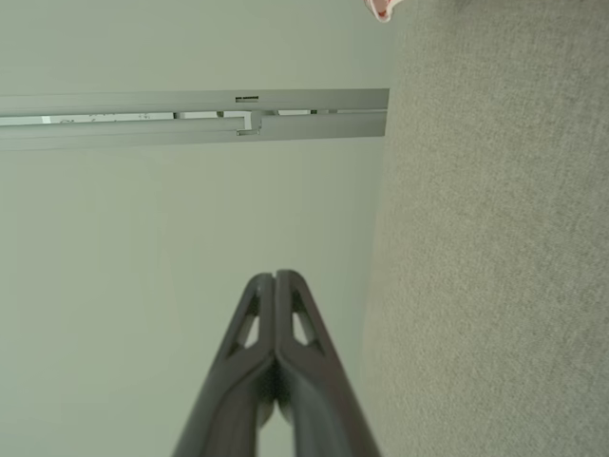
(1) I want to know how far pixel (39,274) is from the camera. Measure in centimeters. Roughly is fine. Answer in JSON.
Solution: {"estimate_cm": 78}
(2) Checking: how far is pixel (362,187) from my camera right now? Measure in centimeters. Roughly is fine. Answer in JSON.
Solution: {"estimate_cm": 79}
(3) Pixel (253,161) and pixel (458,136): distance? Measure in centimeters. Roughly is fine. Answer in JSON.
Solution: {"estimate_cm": 50}
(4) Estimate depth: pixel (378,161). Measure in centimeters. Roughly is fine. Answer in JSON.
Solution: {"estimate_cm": 78}
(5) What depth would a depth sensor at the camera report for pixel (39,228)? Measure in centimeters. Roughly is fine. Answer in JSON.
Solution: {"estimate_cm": 74}
